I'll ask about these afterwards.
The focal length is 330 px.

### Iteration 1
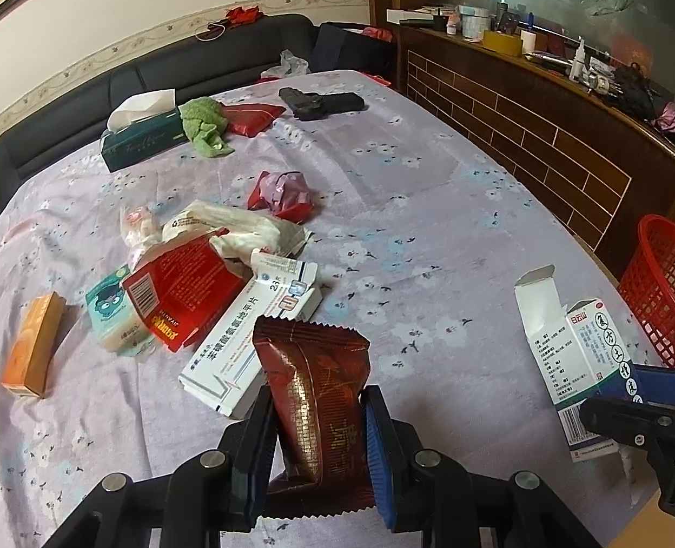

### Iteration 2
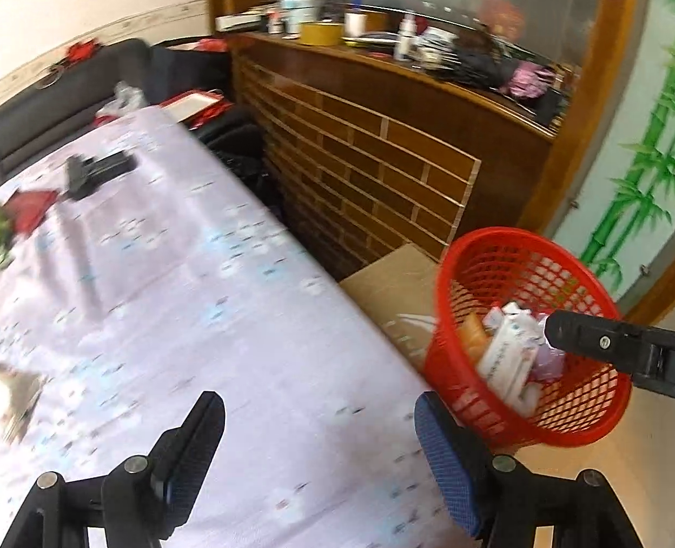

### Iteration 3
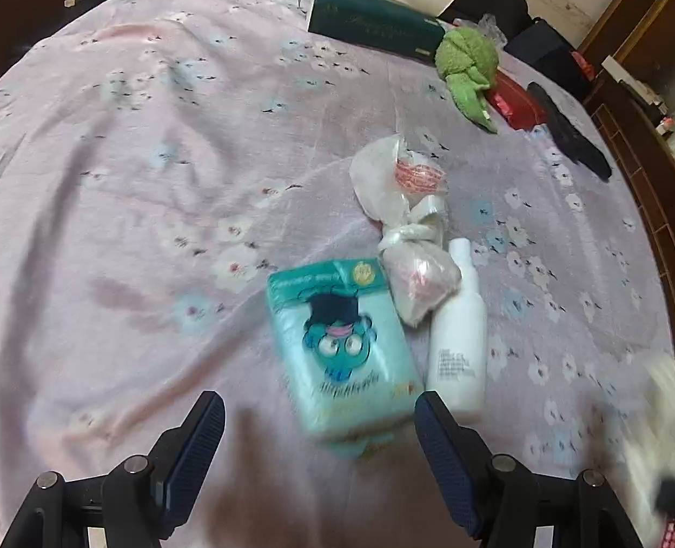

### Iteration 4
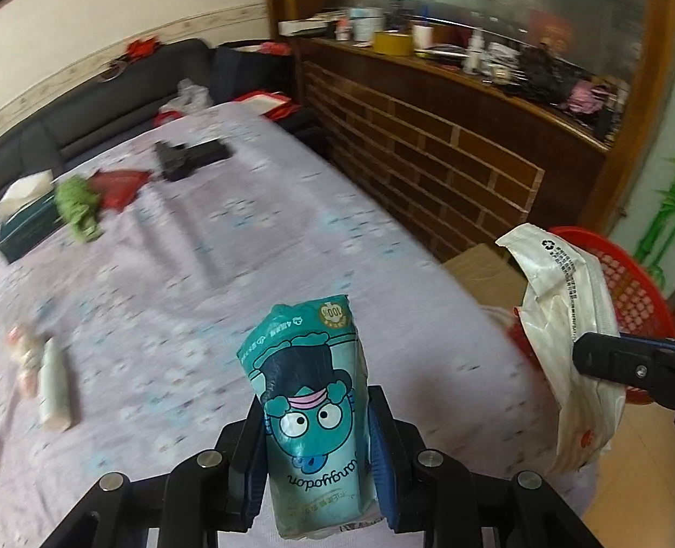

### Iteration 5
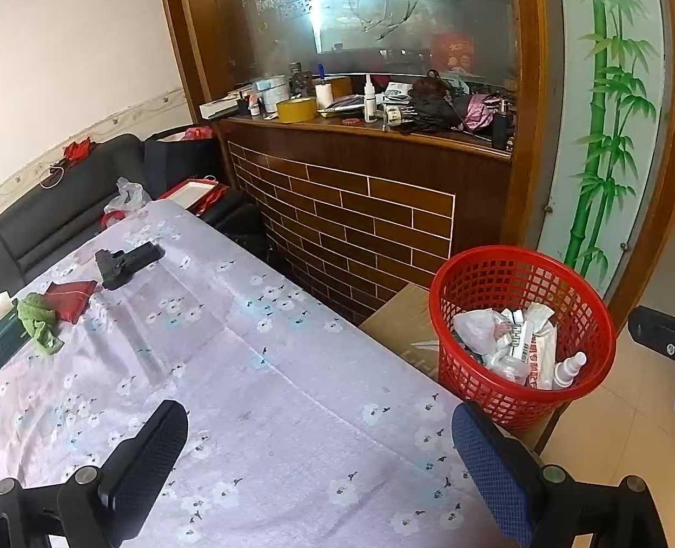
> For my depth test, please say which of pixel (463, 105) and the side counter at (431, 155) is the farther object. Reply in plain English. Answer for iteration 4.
I'd go with the side counter at (431, 155).
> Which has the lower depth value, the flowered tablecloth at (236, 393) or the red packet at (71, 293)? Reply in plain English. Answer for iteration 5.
The flowered tablecloth is nearer the lens.
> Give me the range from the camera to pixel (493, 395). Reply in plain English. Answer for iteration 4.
Pixel (493, 395) sits about 22.3 cm away.
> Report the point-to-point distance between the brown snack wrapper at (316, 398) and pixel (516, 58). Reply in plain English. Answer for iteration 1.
They're about 86.4 cm apart.
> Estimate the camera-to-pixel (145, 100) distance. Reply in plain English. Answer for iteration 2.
Around 103.3 cm.
